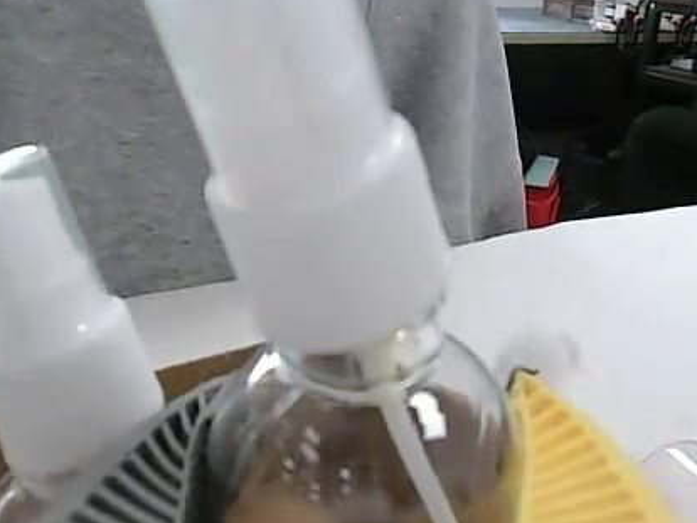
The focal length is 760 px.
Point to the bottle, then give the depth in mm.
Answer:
(342,478), 92 mm

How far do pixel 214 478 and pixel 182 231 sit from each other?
373mm

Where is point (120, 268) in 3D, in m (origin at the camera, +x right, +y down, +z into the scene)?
(-0.135, 0.004, 0.451)

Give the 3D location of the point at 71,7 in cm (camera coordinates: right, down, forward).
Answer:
(-14.2, -13.0, 38.5)

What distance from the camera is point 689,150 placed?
4.981 ft

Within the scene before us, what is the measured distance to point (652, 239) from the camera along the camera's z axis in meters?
0.537

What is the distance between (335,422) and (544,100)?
6.884 ft

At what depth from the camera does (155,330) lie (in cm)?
42.8

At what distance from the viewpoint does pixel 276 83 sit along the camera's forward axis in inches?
2.83

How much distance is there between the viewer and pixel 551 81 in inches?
80.72

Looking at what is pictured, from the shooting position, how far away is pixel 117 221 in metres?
0.439

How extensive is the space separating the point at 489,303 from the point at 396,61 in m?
0.169

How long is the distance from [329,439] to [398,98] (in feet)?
1.428

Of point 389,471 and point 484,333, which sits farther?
point 484,333

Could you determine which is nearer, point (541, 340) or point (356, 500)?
point (356, 500)

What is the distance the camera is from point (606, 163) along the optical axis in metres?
1.796

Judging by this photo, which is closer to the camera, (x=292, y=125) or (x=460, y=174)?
(x=292, y=125)

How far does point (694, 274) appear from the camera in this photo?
48.5 centimetres
